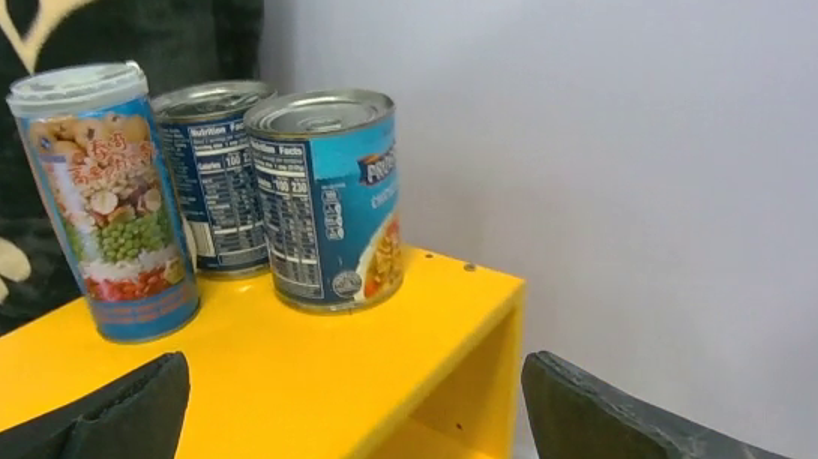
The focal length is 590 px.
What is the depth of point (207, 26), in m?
0.506
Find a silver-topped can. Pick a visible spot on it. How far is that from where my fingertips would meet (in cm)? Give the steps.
Where the fingertips would meet: pixel (356, 365), depth ≈ 14.9 cm
Silver-topped can: pixel (201, 116), depth ≈ 33.9 cm
Ahead = object depth − fingertip depth = 33.9 − 14.9 = 19.0 cm
Right of the fingertips ≈ -9.0 cm
Down from the fingertips ≈ -12.0 cm
Total distance = √(ahead² + right² + down²) = √(19.0² + (-9.0)² + (-12.0)²) = 24.2 cm
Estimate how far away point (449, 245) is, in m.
0.605
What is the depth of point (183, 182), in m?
0.362
